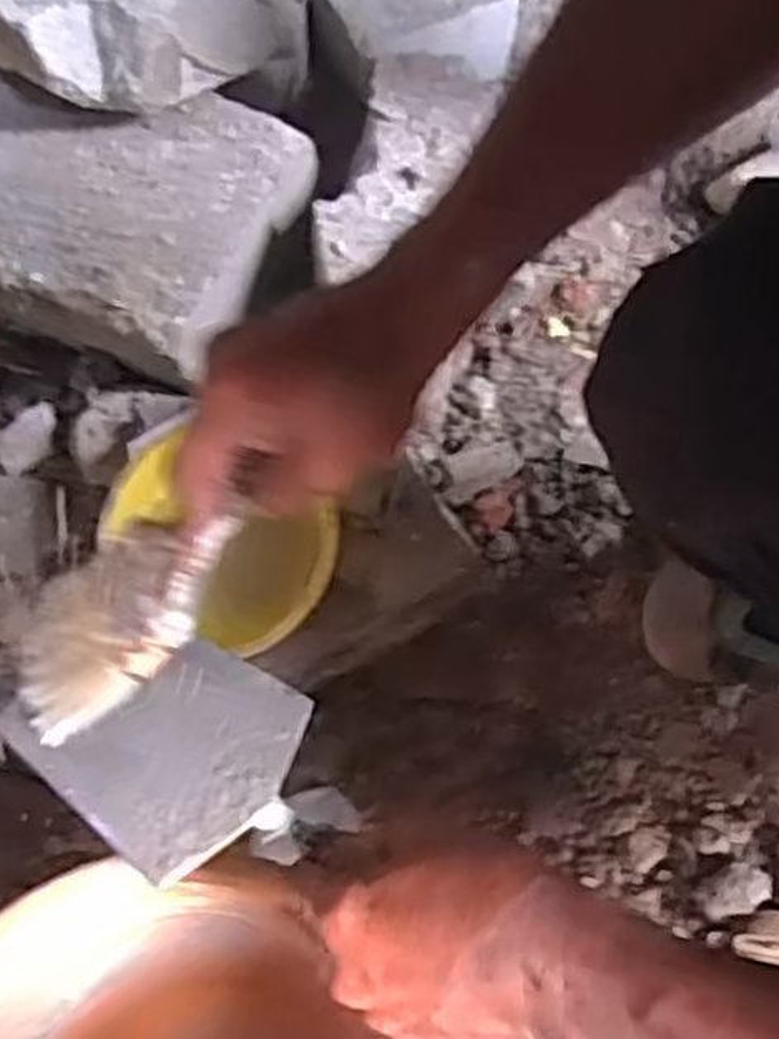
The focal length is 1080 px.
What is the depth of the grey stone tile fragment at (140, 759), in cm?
46.1
